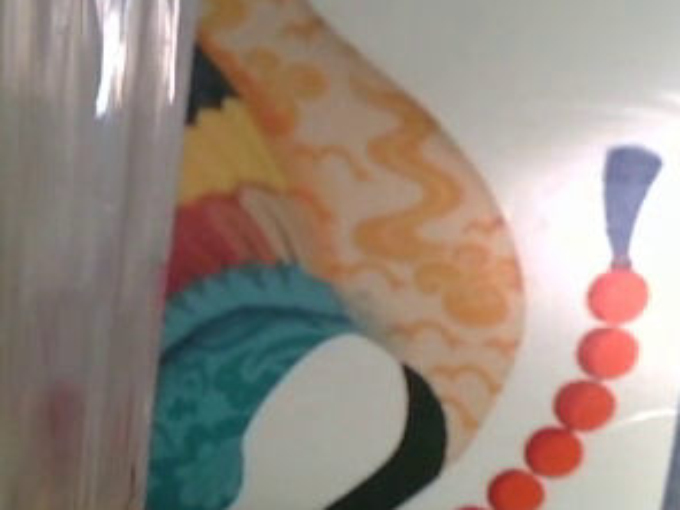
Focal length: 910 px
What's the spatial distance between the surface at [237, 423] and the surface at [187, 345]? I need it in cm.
About 0.7 cm.

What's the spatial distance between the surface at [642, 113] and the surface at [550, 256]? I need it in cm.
About 1.1 cm.

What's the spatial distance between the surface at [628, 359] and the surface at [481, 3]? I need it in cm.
About 2.7 cm.

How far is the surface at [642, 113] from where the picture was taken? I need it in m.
About 0.062 m.

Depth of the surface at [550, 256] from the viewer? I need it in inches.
About 2.5 in.

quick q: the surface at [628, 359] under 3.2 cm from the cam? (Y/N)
N.

